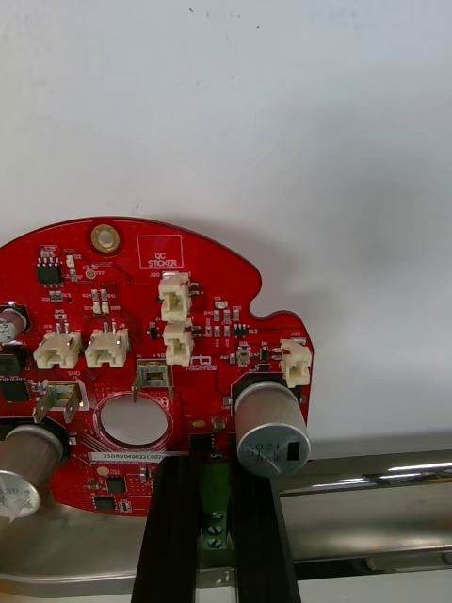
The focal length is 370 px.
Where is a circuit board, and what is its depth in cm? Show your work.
Location: (94, 315)
Opposite edges: (54, 225), (210, 458)
Span in pixels = √((210 - 54)² + (458 - 225)²) = 280 px
Real span ≈ 7.5 cm
Depth = focal length · real span / span in pixels = 370 · 7.5 / 280 = 9.9 cm
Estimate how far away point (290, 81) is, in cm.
9.0
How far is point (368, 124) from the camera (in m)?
0.095
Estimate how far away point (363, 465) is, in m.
0.139
